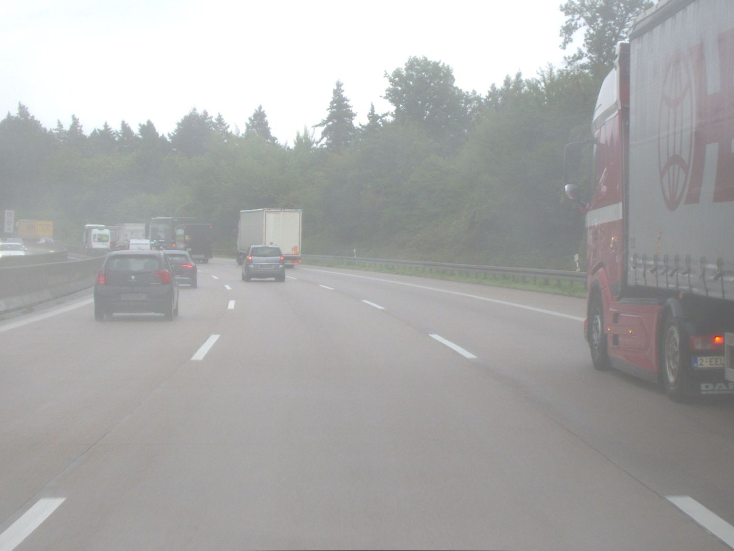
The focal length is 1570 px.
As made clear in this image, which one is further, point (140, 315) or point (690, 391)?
point (140, 315)

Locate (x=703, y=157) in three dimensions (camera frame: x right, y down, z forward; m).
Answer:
(3.09, -1.07, 14.43)

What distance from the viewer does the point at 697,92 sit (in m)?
14.7

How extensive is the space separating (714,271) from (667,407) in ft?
4.85

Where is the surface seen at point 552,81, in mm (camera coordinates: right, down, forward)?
(8884, -9224, 75250)

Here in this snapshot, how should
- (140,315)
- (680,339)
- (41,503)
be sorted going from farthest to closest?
(140,315) > (680,339) > (41,503)

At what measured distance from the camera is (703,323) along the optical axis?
14219 millimetres

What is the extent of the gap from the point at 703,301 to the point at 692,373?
180cm

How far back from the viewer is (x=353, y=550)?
7.90m

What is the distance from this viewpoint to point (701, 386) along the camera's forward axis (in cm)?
1417

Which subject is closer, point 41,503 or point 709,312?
point 41,503

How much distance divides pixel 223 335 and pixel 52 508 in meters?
16.9

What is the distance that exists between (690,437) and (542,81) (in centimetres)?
6227

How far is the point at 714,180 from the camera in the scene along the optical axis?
14.2m

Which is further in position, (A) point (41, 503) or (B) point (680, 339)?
(B) point (680, 339)

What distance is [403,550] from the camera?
26.0 feet

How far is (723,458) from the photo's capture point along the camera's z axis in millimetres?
11328

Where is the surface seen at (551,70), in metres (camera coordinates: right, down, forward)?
(8.92, -9.81, 75.97)

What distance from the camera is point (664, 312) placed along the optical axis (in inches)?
561

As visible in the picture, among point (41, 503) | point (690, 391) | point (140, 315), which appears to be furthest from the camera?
point (140, 315)

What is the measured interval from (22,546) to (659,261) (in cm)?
957

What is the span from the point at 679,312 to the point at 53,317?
64.3 ft

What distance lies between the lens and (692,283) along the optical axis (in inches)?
561
